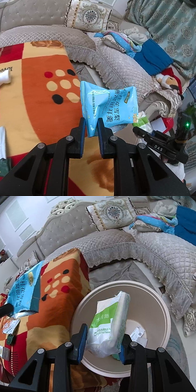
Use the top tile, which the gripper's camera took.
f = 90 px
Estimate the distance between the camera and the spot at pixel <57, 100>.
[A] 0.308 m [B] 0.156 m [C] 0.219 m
[C]
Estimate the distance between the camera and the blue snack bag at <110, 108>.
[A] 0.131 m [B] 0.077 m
[A]
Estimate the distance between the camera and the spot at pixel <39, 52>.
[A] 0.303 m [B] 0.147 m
[A]
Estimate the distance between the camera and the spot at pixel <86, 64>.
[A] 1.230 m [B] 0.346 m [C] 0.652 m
[A]
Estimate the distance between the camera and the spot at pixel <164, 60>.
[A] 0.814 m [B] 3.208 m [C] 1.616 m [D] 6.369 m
[A]
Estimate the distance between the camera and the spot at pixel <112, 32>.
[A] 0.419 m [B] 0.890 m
[B]
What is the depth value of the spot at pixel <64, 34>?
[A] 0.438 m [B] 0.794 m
[B]
